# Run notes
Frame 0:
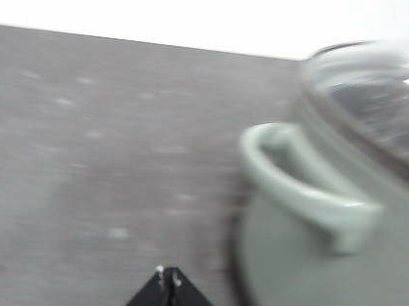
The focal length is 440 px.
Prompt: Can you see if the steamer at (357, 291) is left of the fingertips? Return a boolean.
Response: False

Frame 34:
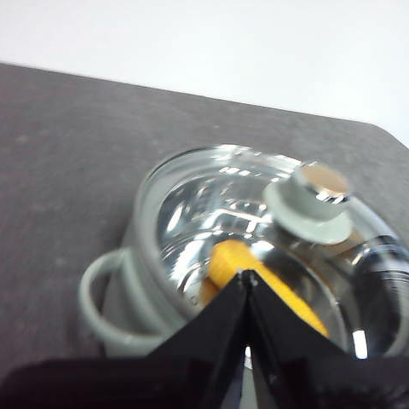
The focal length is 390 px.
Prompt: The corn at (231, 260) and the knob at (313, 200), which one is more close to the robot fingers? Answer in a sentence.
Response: That would be the knob.

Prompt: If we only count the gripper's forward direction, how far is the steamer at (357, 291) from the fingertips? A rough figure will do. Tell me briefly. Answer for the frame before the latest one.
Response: Roughly 5 cm.

